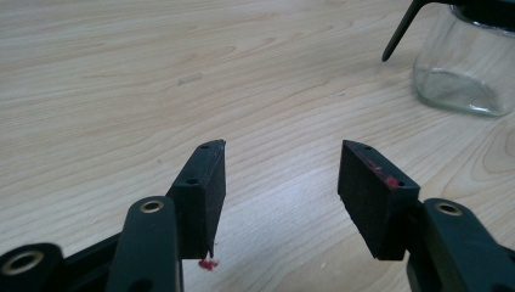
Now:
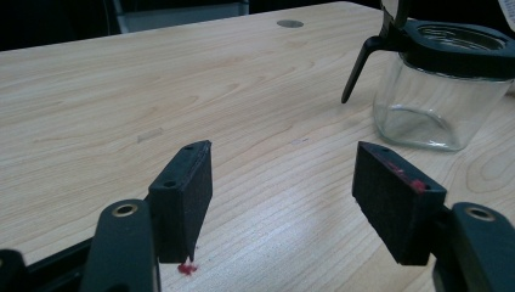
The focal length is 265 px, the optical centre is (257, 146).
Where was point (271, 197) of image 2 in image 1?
[307, 143]
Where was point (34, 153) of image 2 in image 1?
[84, 87]
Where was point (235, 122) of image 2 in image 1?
[272, 73]
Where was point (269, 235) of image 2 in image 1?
[304, 175]
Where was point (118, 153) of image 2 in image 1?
[161, 93]
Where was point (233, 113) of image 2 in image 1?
[270, 65]
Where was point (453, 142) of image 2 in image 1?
[496, 108]
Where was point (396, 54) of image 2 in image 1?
[450, 7]
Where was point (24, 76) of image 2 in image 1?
[68, 17]
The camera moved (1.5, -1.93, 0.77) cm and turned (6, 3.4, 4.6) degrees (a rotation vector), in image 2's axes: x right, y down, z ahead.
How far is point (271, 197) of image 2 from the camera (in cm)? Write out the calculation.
In image 1: (307, 143)
Lens distortion: small
With the camera's turn undone = (307, 143) rotated by (-6, -3.4, -4.6) degrees = (292, 167)
Shift in y = 167 - 197 = -30 px
Pixels from centre = 167 - 146 = 21 px
Depth = (focal length * move down - pixels from centre * move ahead) / shift = (265 * (-1.93) - 21 * 0.77) / (-30) = (-511.45 - 16.17) / (-30) = -527.62 / (-30) = 17.6 cm
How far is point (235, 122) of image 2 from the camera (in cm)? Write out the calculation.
In image 1: (272, 73)
Lens distortion: small
With the camera's turn undone = (272, 73) rotated by (-6, -3.4, -4.6) degrees = (251, 102)
Shift in y = 102 - 122 = -20 px
Pixels from centre = 102 - 146 = -44 px
Depth = (focal length * move down - pixels from centre * move ahead) / shift = (265 * (-1.93) - (-44) * 0.77) / (-20) = (-511.45 - (-33.88)) / (-20) = -477.57 / (-20) = 23.9 cm
